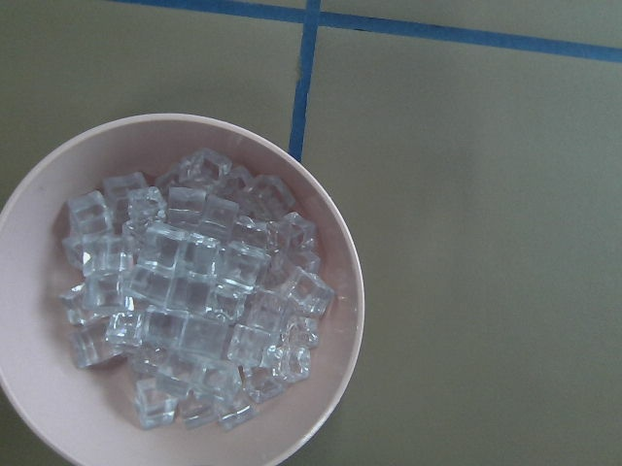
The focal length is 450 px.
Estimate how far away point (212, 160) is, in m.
0.278
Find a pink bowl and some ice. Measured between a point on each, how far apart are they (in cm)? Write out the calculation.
Pink bowl: at (79, 410), depth ≈ 26.6 cm
Ice: at (154, 405), depth ≈ 28.3 cm
Gap across the image ≈ 3.9 cm
Depth gap = 28.3 − 26.6 = 1.7 cm
Total distance = √(gap across the image² + depth gap²) = √(3.9² + 1.7²) = 4.3 cm
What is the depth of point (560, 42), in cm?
32.1
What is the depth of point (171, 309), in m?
0.273
